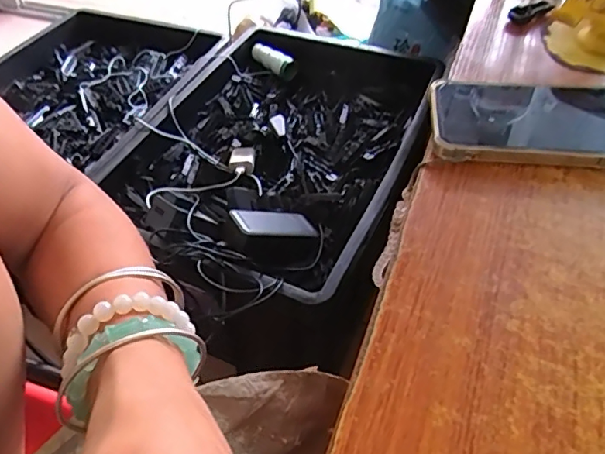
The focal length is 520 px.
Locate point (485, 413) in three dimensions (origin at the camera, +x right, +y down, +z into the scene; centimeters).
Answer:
(8.2, 8.4, 23.9)

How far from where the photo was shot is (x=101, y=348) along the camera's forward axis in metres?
0.178

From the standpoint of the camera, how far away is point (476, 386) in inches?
9.76

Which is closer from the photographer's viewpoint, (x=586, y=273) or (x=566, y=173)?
(x=586, y=273)

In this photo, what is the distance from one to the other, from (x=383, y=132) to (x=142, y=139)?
1.346 feet

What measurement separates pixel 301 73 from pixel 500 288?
83.8 centimetres

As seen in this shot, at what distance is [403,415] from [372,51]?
0.885 m

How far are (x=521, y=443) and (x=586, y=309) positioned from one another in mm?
87

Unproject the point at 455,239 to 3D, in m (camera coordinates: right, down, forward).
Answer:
(0.089, 0.007, 0.308)

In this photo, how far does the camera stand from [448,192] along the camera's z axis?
0.334 metres

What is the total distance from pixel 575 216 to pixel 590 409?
4.82 inches

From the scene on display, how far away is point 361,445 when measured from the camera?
227 millimetres

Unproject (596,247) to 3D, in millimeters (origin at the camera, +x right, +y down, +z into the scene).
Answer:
(168, 12, 306)

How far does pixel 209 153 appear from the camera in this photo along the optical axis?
878mm

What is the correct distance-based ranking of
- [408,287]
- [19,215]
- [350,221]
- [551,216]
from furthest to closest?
[350,221] > [551,216] > [408,287] > [19,215]

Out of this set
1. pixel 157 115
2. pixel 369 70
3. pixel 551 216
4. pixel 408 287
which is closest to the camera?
pixel 408 287

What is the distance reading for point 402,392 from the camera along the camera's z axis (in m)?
0.245

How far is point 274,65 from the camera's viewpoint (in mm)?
1026

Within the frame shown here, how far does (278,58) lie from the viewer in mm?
1026

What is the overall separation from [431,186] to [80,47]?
40.43 inches

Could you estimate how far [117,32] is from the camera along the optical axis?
111.9 cm

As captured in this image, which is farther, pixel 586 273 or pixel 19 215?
pixel 586 273

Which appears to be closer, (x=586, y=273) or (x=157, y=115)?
(x=586, y=273)
